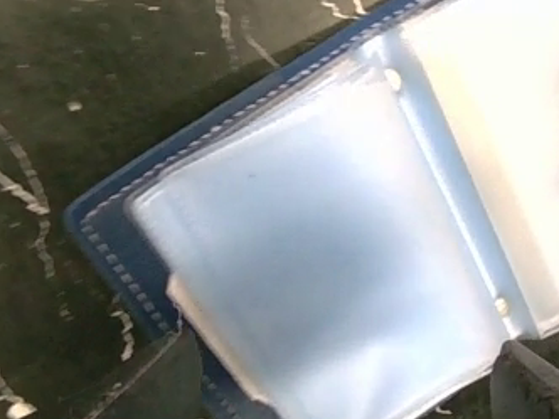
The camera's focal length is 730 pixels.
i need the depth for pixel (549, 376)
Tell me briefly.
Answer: That's 11.3cm.
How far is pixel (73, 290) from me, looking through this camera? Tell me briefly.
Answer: Approximately 18.7cm.
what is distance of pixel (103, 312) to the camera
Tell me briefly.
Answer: Roughly 18.9cm from the viewpoint.
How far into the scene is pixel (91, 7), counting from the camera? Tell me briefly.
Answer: Maybe 16.6cm.
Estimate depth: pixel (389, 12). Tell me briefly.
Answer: I'd say 16.9cm.
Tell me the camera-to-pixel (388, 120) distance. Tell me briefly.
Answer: About 16.7cm.
